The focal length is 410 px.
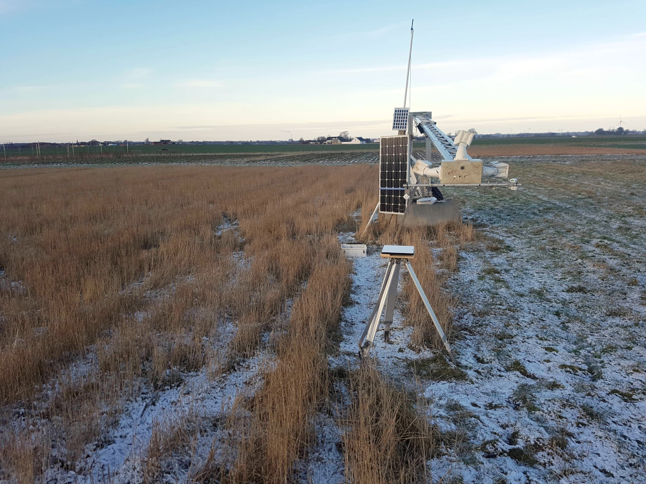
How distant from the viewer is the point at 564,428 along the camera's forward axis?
2.96 metres

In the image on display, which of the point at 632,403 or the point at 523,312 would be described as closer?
the point at 632,403

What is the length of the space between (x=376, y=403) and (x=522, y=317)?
2.65 m

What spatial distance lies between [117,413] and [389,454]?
6.59ft

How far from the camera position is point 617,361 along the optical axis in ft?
12.6

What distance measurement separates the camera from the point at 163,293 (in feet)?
18.0

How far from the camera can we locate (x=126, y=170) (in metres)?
30.2

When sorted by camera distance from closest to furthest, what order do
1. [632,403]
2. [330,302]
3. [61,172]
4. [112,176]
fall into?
[632,403] → [330,302] → [112,176] → [61,172]

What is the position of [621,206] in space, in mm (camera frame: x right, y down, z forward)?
(8734, -1048, 11977)

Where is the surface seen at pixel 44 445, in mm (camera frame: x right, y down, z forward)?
(-1722, 1262, 2537)

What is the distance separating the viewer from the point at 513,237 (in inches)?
352

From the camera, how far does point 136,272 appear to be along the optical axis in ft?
21.4

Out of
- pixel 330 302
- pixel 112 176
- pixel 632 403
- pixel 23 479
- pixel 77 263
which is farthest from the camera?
pixel 112 176

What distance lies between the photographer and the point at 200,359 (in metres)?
3.81

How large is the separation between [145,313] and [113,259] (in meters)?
2.98

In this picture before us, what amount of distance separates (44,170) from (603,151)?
176 ft

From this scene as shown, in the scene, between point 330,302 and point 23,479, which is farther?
point 330,302

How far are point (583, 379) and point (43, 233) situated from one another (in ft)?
31.8

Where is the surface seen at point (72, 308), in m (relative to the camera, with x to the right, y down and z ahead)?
(-2.85, 0.76, 4.64)

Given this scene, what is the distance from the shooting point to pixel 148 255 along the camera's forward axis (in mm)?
7230

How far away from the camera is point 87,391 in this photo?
3283mm

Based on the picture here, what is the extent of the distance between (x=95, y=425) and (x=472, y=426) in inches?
105

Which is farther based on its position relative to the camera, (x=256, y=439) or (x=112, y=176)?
(x=112, y=176)
